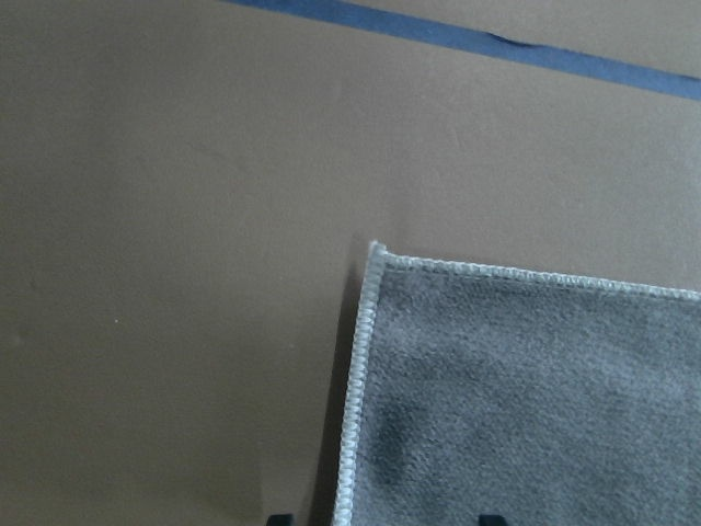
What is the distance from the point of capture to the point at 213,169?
18.1cm

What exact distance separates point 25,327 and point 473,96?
18.0 cm

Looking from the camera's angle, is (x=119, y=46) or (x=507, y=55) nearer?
(x=119, y=46)

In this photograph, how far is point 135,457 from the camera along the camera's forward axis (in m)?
0.165

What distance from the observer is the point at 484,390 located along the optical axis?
0.182m

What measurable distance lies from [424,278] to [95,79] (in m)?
0.136

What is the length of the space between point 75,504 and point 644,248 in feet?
0.735

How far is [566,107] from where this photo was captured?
206 mm

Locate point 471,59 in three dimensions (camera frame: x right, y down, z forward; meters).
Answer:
(0.048, -0.082, 0.203)

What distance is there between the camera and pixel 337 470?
17.3 cm

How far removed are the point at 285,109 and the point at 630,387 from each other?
166 mm

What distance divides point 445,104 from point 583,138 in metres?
0.059

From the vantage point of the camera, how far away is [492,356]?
18.6 centimetres

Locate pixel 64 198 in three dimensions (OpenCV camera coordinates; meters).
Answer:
(-0.097, -0.023, 0.172)

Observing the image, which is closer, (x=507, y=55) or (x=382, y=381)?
(x=382, y=381)

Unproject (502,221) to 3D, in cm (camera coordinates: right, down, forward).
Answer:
(5.8, -1.7, 19.5)

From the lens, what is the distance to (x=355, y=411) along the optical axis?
175 mm

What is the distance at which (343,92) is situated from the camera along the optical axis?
0.631ft

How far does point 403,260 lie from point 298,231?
0.039 metres

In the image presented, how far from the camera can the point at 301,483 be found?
171 millimetres
